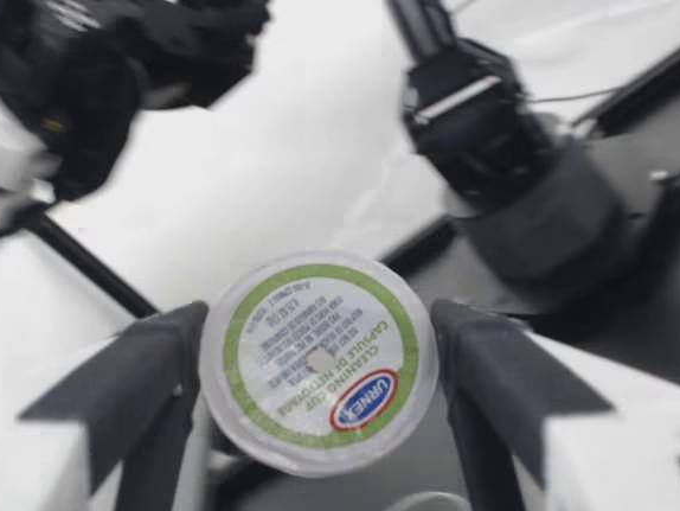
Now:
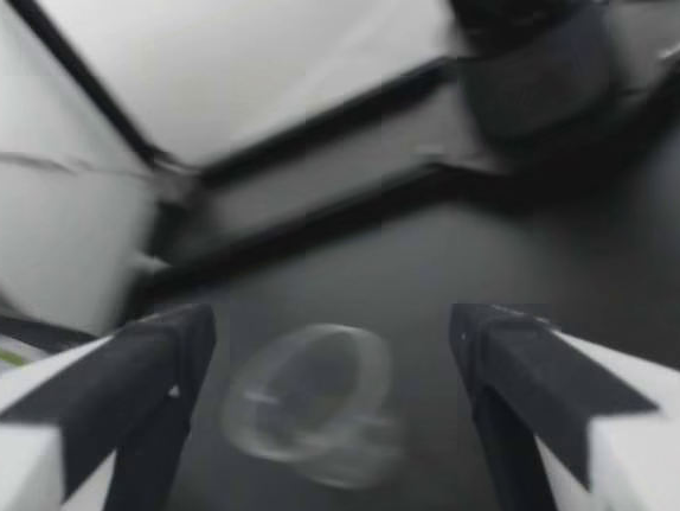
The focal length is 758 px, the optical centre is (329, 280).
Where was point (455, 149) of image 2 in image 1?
[482, 298]
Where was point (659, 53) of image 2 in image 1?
[651, 175]
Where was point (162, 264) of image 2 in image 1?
[221, 457]
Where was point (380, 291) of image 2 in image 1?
[440, 448]
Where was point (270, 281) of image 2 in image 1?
hidden
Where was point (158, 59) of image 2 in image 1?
[186, 263]
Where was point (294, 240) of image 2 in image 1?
hidden
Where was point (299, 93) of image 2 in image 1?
hidden
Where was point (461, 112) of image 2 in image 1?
[478, 262]
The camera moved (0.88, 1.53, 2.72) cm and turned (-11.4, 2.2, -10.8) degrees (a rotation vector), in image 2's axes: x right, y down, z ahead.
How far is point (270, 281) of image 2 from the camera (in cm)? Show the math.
In image 1: hidden, so can't triangulate
Estimated depth ~ 63.7 cm
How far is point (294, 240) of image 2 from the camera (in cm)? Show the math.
In image 1: hidden, so can't triangulate
Estimated depth ~ 66.1 cm
